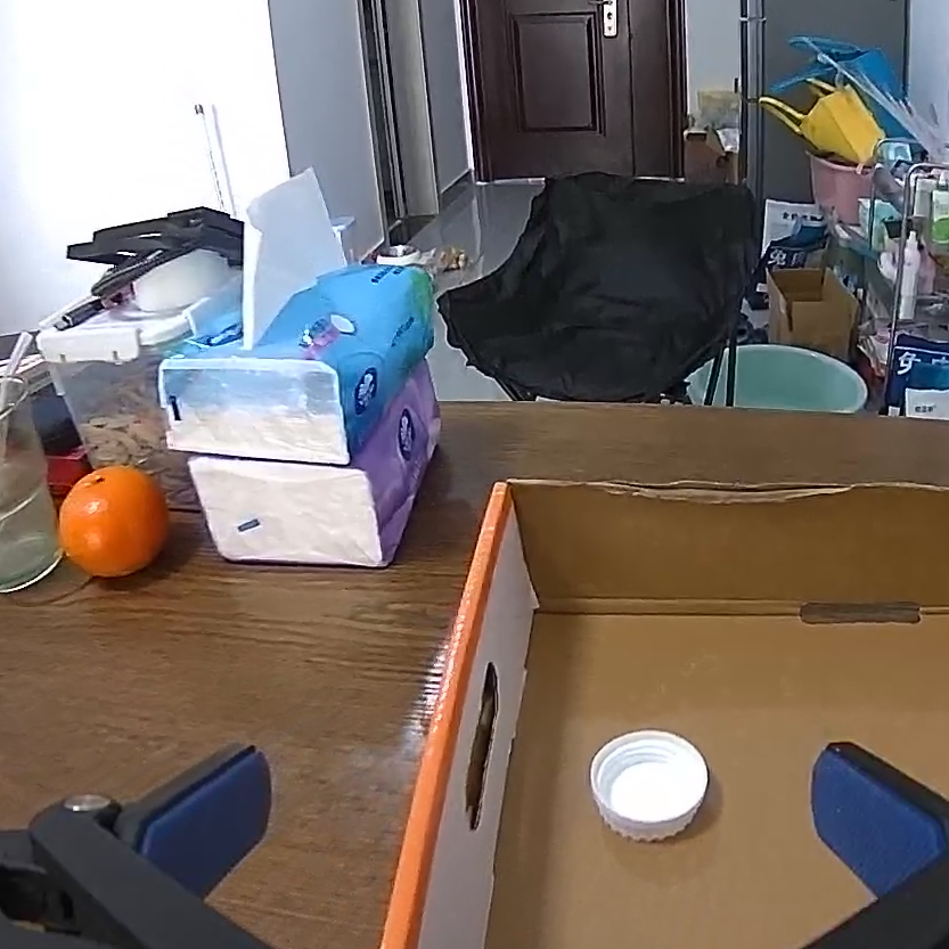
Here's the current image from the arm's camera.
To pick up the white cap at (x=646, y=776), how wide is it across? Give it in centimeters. Maybe 4.1 centimeters.
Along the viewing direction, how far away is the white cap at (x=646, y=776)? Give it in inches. The depth is 11.6 inches.
